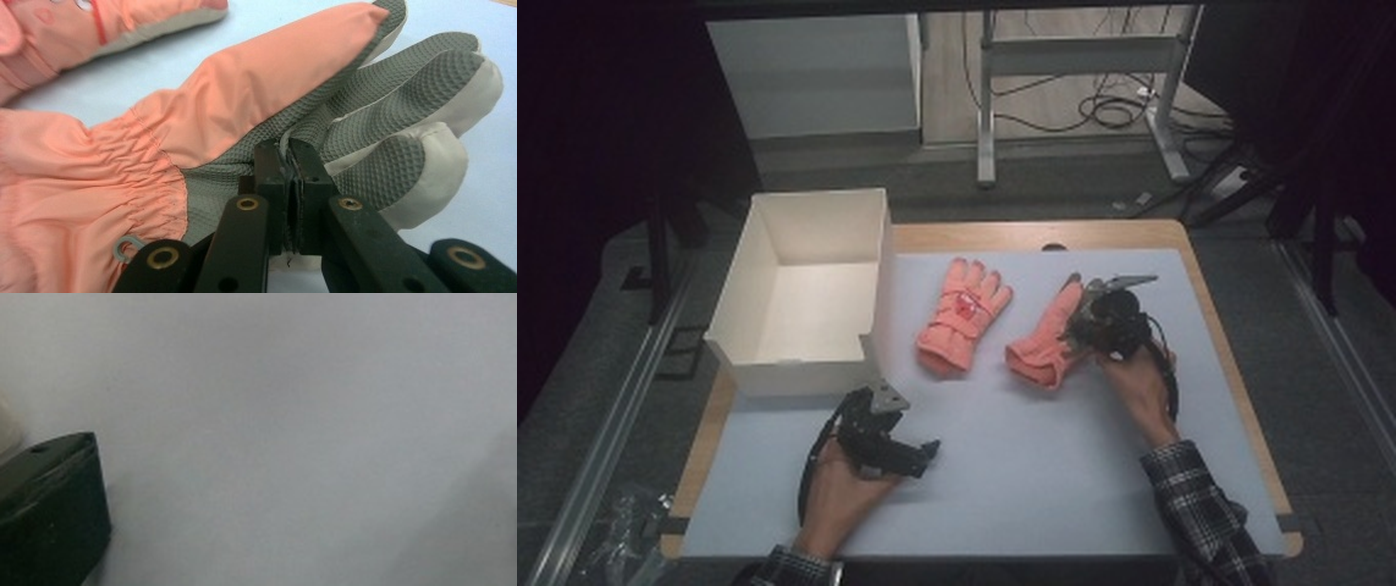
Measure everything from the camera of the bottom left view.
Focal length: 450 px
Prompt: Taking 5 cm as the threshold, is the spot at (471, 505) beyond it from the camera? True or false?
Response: True

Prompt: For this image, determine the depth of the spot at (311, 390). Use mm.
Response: 111 mm

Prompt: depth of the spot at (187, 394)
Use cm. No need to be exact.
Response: 11 cm

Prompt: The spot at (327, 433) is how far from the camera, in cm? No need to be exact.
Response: 11 cm

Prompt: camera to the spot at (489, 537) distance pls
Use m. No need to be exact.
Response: 0.09 m

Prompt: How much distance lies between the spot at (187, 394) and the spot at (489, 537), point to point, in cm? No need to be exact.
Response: 8 cm

